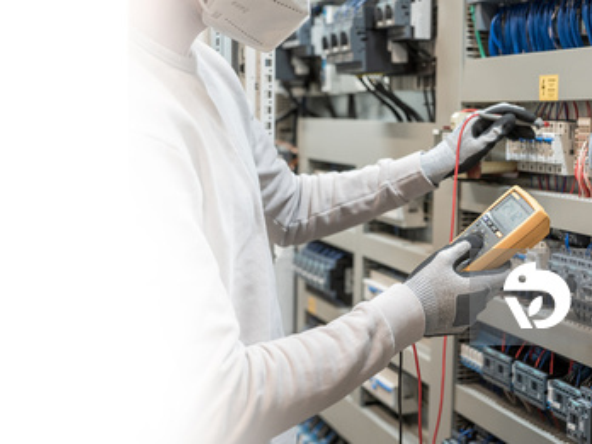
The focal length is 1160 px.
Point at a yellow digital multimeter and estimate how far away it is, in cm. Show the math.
Pixel: (507, 228)
Endpoints: (465, 267), (538, 203)
Apparent size = √((538 − 465)² + (267 − 203)²) = 97 px
Actual size ≈ 13.7 cm
Depth = focal length × actual size ÷ apparent size = 1160 × 13.7 ÷ 97 = 163.8 cm
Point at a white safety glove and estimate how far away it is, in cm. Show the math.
Pixel: (475, 140)
Endpoints: (422, 170), (529, 113)
Apparent size = √((529 − 422)² + (170 − 113)²) = 121 px
Actual size ≈ 20.0 cm
Depth = focal length × actual size ÷ apparent size = 1160 × 20.0 ÷ 121 = 191.7 cm
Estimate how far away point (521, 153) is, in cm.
210.6
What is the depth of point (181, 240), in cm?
132.0
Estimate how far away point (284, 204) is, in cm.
180.4
